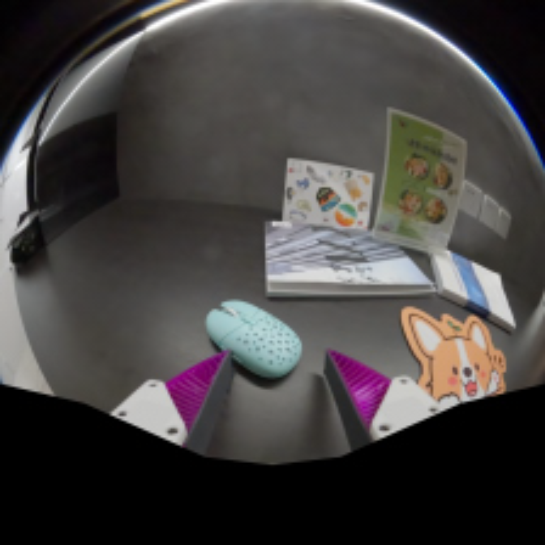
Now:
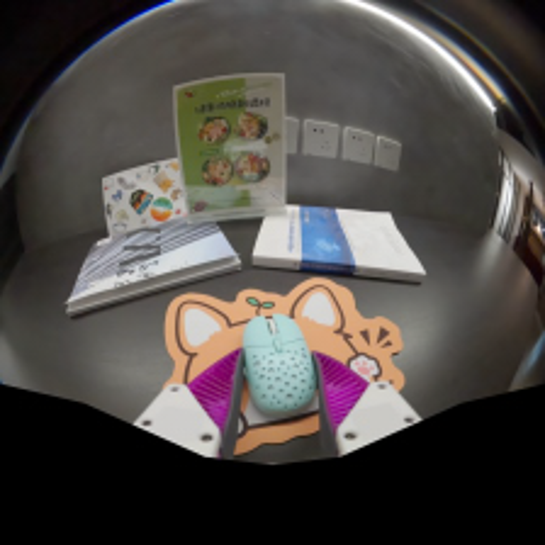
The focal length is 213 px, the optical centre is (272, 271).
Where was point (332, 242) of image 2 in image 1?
[477, 290]
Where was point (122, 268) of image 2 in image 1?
[334, 263]
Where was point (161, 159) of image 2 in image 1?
[355, 167]
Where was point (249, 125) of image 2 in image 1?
[441, 174]
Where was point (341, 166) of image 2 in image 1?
[477, 226]
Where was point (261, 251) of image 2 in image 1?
[447, 286]
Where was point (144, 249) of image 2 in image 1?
[346, 250]
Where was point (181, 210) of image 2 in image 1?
[363, 222]
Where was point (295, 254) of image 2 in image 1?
[464, 294]
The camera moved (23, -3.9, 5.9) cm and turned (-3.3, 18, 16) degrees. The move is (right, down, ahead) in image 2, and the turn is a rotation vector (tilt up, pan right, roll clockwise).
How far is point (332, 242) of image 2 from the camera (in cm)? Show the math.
Same point in image 1: (477, 290)
Lens distortion: too large to triangulate
Depth ~ 35.1 cm
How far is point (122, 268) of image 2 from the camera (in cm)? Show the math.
Same point in image 1: (334, 263)
Lens distortion: too large to triangulate
Depth ~ 29.0 cm
